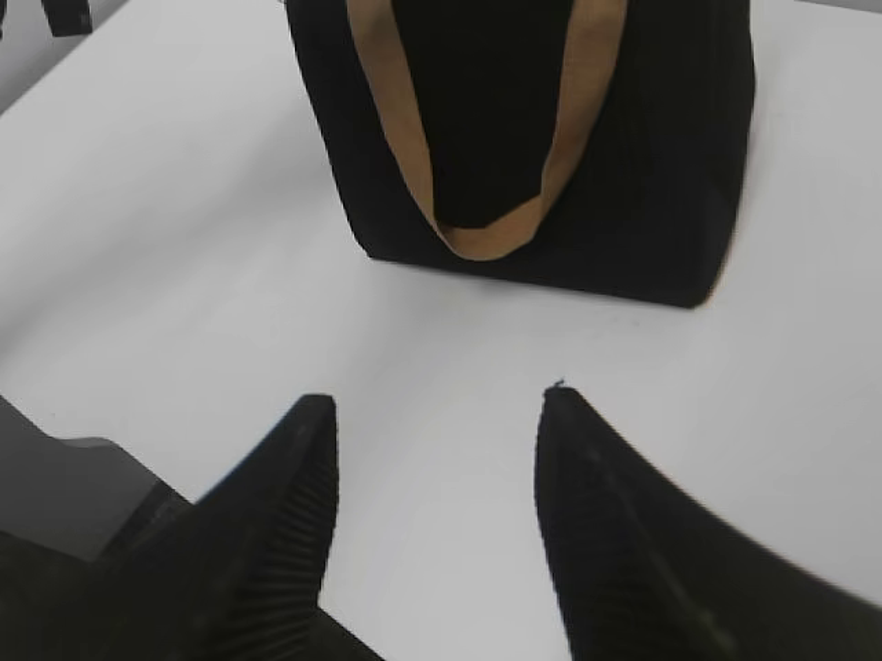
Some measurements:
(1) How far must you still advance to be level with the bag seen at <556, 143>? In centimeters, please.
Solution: ~25.0 cm
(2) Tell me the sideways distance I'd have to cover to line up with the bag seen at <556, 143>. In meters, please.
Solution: right by 0.066 m
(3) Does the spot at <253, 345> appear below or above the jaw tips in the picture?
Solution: above
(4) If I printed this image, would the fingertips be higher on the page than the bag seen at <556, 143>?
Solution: no
